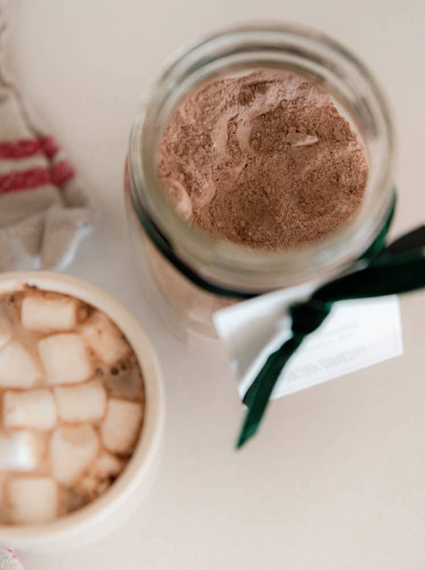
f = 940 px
<question>For this photo, is the glass jar at <227, 265> or the white gift tag at <320, 348> closer to the camera?
A: the glass jar
B: the white gift tag</question>
<answer>A</answer>
<question>distance from camera to the ribbon tail at <265, 388>?
A: 32.6 centimetres
B: 16.4 centimetres</question>
<answer>A</answer>
<question>What's the 3D distance the marshmallow at <72, 452> to the glass jar at <227, 265>?
A: 14.4 centimetres
B: 9.2 centimetres</question>
<answer>B</answer>
<question>How far is the marshmallow at <72, 452> from me, looking through this camera?
A: 32.6 centimetres
B: 67.5 centimetres
C: 7.6 centimetres
D: 15.8 centimetres</question>
<answer>A</answer>
<question>Report the point-to-point distance between the ribbon tail at <265, 388> and the green velvet ribbon at <317, 309>.
A: 7.6 centimetres
B: 4.1 centimetres</question>
<answer>B</answer>
<question>Need depth of the green velvet ribbon at <317, 309> from the camera.
A: 20.8 centimetres
B: 29.9 centimetres</question>
<answer>B</answer>
